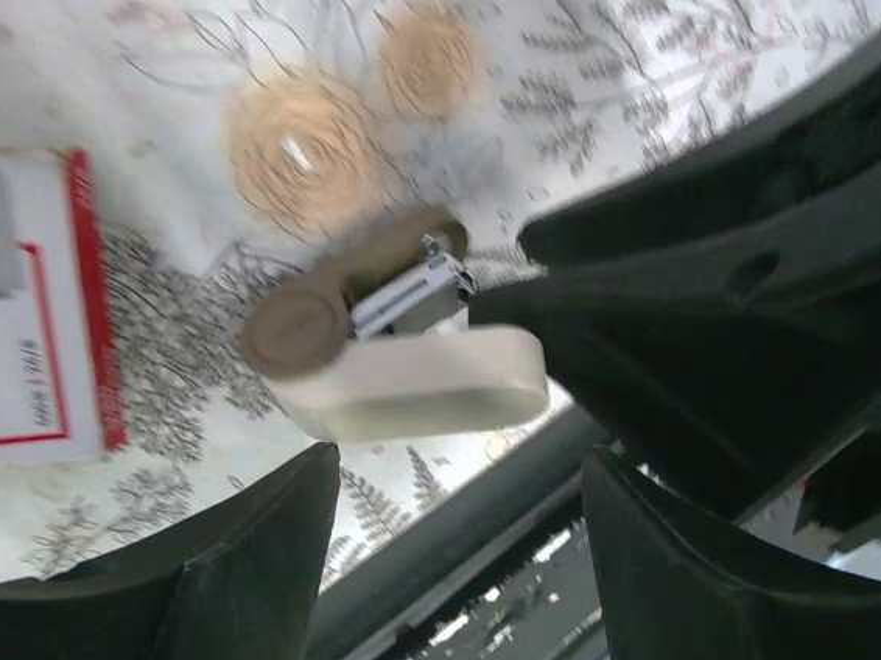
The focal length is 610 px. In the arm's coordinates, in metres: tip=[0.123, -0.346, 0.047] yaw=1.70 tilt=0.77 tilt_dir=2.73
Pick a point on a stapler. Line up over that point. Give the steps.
Stapler: pixel (352, 349)
Where the gripper would land: (401, 416)
Gap right in the image ≈ -0.024 m
Gap up in the image ≈ 0.028 m
Image right, in the arm's axes = (cos(yaw), sin(yaw)) = (cos(1.70), sin(1.70)) = (-0.129, 0.992)
Image up, in the arm's axes = (-sin(yaw), cos(yaw)) = (-0.992, -0.129)
Move = gap right · image right + gap up · image up = -0.024 · (-0.129, 0.992) + 0.028 · (-0.992, -0.129) = (-0.025, -0.027) m
Goal = tip + move = (0.123, -0.346) + (-0.025, -0.027) = (0.098, -0.373) m
Length of the move = √((-0.025)² + (-0.027)²) = 0.037 m
Lined up to begin with (within 0.02 m)? 0.037 ≥ 0.02, so no
